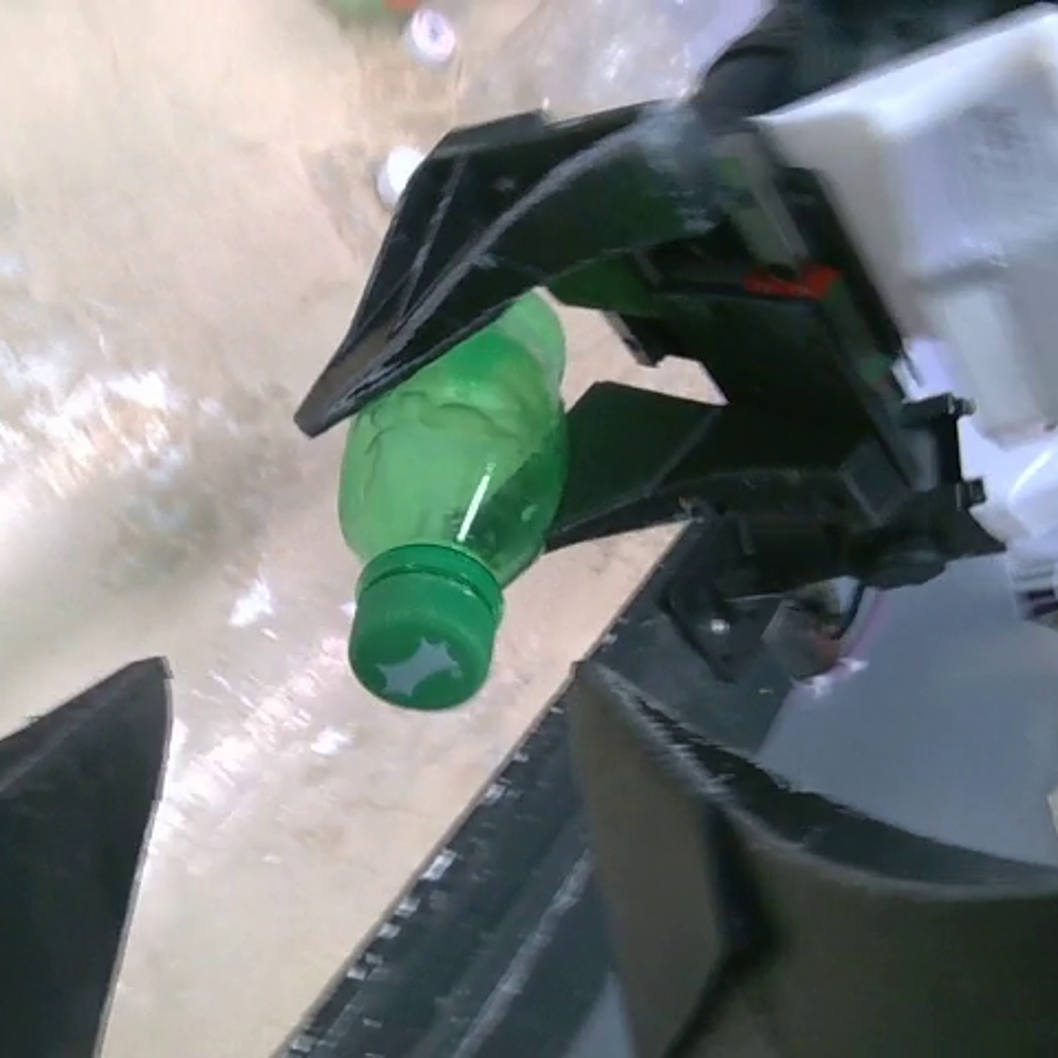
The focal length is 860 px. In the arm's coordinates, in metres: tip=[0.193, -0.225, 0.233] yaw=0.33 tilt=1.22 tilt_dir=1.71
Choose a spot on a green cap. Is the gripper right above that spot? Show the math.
Green cap: at (422, 642)
Spot straight below the gripper: (119, 763)
Gap right in the picture: about 0.017 m
Gap up in the picture: about 0.010 m
Picture right, in the arm's axes = (cos(yaw), sin(yaw)) = (cos(0.33), sin(0.33)) = (0.946, 0.324)
Picture up, in the arm's axes = (-sin(yaw), cos(yaw)) = (-0.324, 0.946)
Move = gap right * picture right + gap up * picture up = 0.017 * (0.946, 0.324) + 0.010 * (-0.324, 0.946) = (0.013, 0.015) m
New position = tip + move = (0.193, -0.225) + (0.013, 0.015) = (0.206, -0.210) m
Length of the move = sqrt(0.013^2 + 0.015^2) = 0.01985 m
Lined up (within 0.02 m)? 0.01985 < 0.02, so yes
